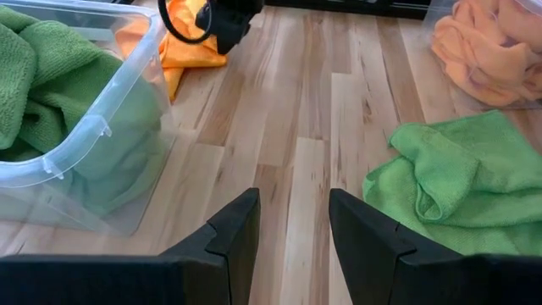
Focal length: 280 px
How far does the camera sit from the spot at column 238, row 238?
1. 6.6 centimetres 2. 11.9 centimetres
1.
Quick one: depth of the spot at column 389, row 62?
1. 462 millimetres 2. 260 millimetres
1.
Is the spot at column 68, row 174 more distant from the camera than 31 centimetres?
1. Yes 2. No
2.
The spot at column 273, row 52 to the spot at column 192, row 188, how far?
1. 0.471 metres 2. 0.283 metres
2.
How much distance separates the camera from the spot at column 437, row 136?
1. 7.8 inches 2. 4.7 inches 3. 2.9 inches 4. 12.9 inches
4.
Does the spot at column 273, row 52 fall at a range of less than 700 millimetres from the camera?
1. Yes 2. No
1.
